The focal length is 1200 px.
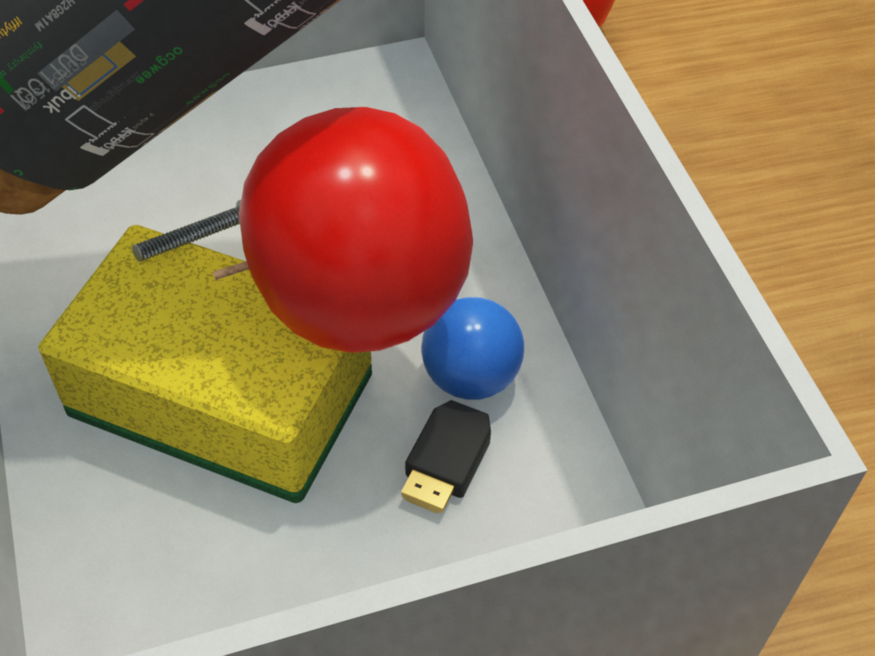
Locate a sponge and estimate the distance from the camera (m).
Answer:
(200, 368), 0.358 m

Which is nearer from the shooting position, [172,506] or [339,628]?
[339,628]

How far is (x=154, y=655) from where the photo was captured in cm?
22.4

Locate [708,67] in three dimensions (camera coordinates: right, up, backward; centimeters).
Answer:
(11.4, 11.0, -50.6)

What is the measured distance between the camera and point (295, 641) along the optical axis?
0.751ft

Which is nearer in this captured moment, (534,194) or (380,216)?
(380,216)

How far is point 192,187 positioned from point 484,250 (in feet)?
0.375

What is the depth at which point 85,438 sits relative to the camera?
0.389 meters

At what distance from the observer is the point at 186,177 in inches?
18.08

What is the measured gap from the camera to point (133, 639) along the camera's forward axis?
348 mm

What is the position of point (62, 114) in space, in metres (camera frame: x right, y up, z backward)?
(-0.096, 0.054, -0.306)

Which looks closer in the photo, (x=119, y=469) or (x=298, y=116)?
(x=119, y=469)

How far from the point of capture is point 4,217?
0.446 metres

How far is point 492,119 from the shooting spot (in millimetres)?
440

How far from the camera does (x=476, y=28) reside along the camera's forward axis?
0.432 metres

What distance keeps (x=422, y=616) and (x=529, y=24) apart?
0.677 ft

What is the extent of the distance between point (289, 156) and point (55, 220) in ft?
0.531

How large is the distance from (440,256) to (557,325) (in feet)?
0.350

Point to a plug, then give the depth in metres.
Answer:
(446,455), 0.376 metres
